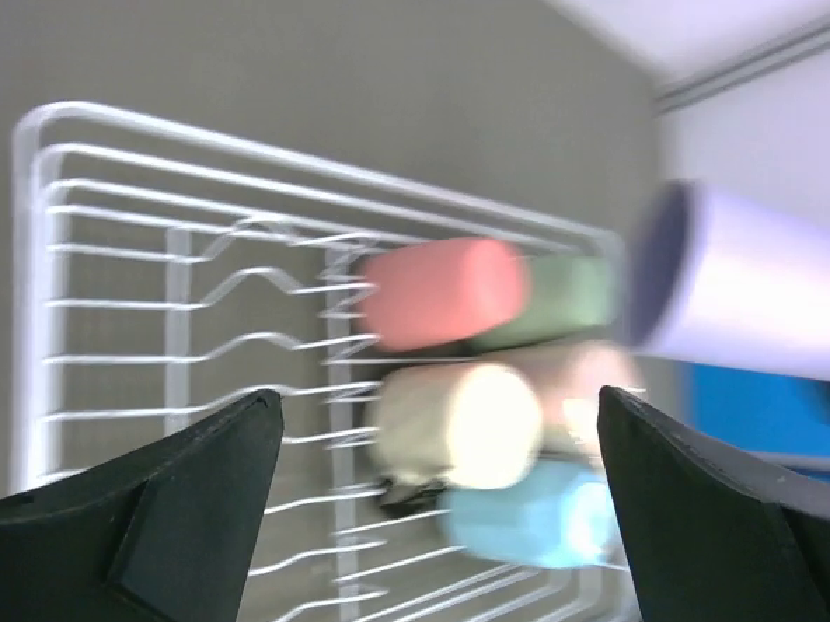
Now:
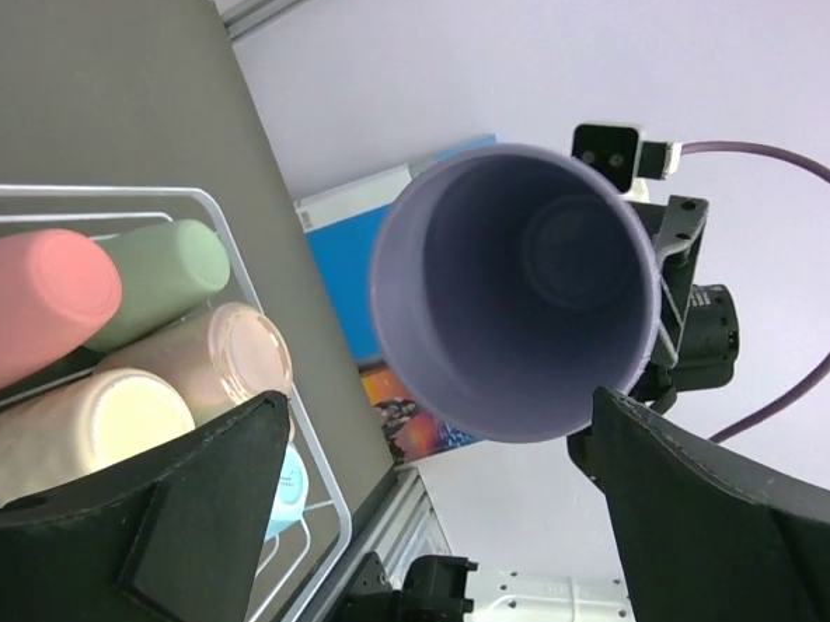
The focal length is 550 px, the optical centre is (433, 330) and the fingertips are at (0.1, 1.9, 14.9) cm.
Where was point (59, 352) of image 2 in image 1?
[459, 334]
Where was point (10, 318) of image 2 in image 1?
[439, 298]
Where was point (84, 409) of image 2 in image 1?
[461, 384]
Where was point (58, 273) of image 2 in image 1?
[479, 273]
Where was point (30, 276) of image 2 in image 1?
[460, 270]
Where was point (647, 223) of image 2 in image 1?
out of view
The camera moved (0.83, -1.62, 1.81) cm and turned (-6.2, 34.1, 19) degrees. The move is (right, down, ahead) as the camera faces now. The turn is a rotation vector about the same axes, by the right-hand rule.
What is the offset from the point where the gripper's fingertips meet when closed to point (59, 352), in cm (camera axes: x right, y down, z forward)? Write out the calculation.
Same point in image 1: (459, 334)
Lens distortion: small, but the shift is too small to rely on once the turn is undone
Estimated depth ≈ 29.0 cm
Right of the camera ≈ -20.0 cm
Down from the camera ≈ 1.2 cm
From the fingertips = (right, down, depth) − fingertips = (-20.0, 1.2, 29.0) − (0.1, 1.9, 14.9) = (-20.1, -0.7, 14.1) cm
Between the fingers? no
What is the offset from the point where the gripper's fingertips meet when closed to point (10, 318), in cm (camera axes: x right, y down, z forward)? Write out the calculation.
Same point in image 1: (439, 298)
Lens distortion: small, but the shift is too small to rely on once the turn is undone
Estimated depth ≈ 26.5 cm
Right of the camera ≈ -20.7 cm
Down from the camera ≈ -0.6 cm
From the fingertips = (right, down, depth) − fingertips = (-20.7, -0.6, 26.5) − (0.1, 1.9, 14.9) = (-20.8, -2.5, 11.6) cm
Between the fingers? no
